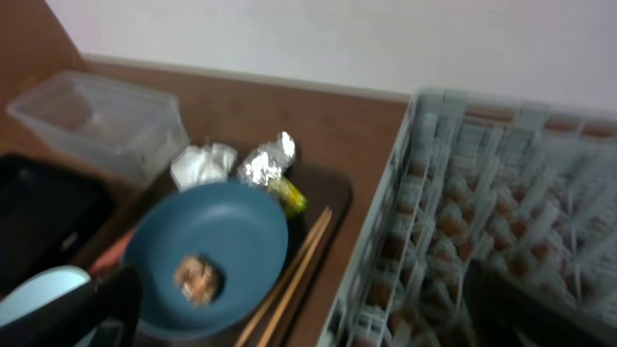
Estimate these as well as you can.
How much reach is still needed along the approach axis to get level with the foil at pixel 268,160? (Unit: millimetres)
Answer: 374 millimetres
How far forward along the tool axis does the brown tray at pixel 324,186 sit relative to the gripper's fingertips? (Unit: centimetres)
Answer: 34.3 centimetres
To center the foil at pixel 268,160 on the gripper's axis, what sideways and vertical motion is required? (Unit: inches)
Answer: 2.3 inches left, 4.5 inches down
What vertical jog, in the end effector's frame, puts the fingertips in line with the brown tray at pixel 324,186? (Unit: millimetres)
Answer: 142 millimetres down
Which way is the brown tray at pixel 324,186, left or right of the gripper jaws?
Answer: Right
